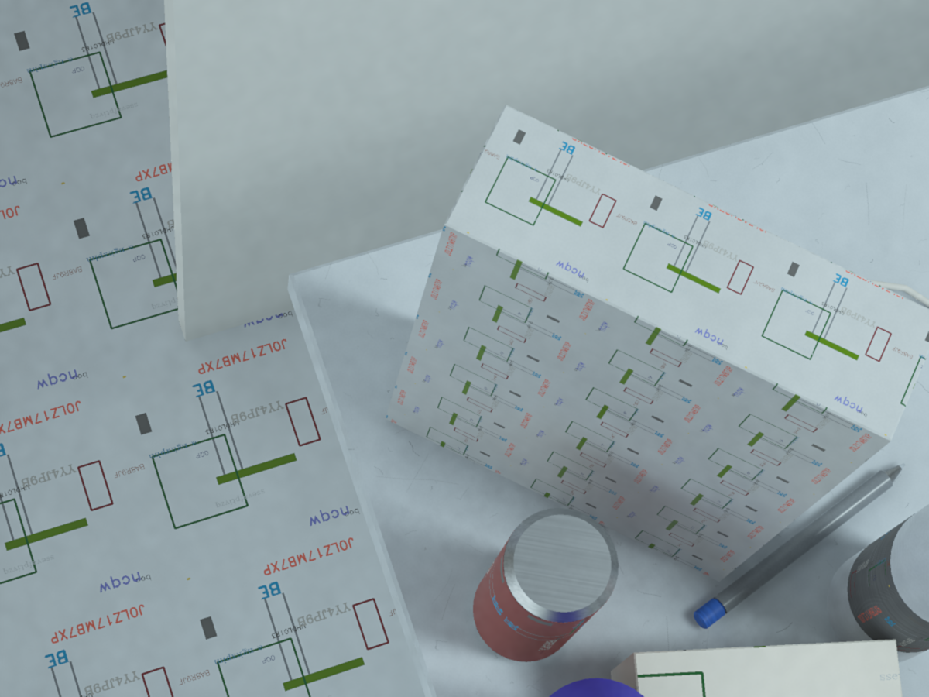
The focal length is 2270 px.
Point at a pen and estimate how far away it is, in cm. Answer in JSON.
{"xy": [796, 547], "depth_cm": 117.5}
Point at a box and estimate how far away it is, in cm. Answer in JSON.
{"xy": [648, 351], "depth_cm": 91.1}
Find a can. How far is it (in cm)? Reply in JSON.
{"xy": [545, 584], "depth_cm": 102.9}
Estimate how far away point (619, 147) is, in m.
1.792
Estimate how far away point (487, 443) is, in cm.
113.6
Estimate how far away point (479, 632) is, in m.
1.148
